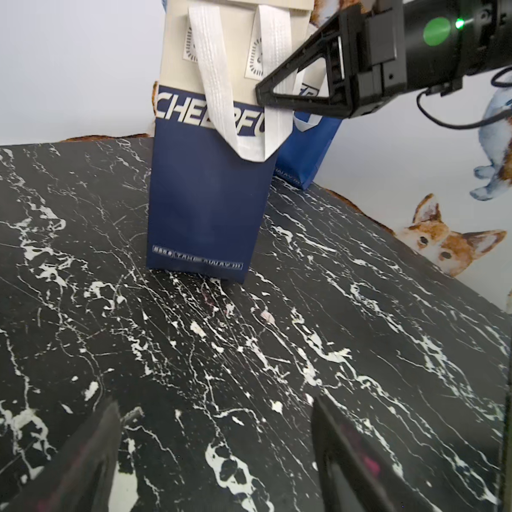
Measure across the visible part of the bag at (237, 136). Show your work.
Actual span ~ 11.6 cm
Edges: (155, 127), (283, 141)
Span in pixels = sqrt((283 - 155)**2 + (141 - 127)**2) = 129 px
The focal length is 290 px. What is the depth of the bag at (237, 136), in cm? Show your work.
Depth = focal length * actual span / span in pixels = 290 * 11.6 / 129 = 26.1 cm
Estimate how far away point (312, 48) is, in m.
0.218
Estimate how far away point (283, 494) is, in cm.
22.1
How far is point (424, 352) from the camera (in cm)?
38.2
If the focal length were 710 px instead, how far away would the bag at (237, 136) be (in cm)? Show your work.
Depth = focal length * actual span / span in pixels = 710 * 11.6 / 129 = 63.8 cm
